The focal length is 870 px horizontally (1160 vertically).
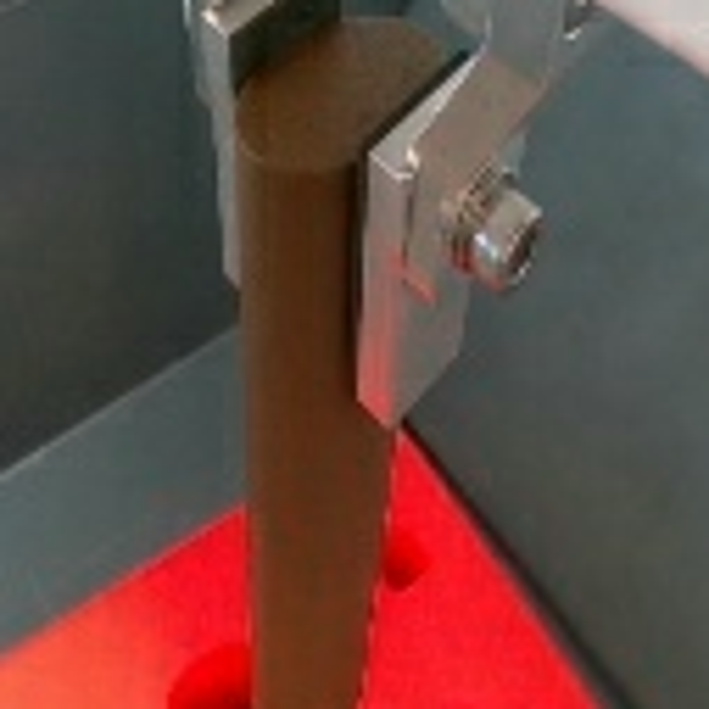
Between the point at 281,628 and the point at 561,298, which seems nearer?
the point at 281,628

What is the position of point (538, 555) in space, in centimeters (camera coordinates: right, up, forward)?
(8.0, -6.6, 38.0)

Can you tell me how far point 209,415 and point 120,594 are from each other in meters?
0.121

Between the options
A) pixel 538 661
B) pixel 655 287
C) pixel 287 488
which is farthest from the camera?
pixel 655 287

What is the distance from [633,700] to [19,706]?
0.238m

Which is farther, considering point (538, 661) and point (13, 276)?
point (13, 276)

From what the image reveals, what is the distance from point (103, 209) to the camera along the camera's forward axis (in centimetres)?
38.2

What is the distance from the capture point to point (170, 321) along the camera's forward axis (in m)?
0.422

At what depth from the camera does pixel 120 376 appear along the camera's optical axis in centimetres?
41.3

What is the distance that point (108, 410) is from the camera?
0.412 meters

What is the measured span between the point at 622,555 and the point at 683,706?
1.96 inches

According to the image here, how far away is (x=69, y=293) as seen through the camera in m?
0.384

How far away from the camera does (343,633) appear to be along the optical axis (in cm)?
19.6

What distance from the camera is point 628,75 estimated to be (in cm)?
38.2

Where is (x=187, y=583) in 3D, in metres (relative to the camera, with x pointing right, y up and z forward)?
(-0.061, -0.063, 0.310)

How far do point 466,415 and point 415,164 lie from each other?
0.975ft

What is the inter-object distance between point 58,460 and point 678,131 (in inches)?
11.34

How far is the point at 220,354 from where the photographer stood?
439 millimetres

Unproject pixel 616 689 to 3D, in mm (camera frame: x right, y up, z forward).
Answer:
(107, -104, 356)

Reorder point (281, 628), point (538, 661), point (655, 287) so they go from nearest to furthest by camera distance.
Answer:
point (281, 628), point (538, 661), point (655, 287)

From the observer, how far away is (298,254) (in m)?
0.129

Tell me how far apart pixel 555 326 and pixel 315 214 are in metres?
0.280

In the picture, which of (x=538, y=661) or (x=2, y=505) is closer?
(x=538, y=661)
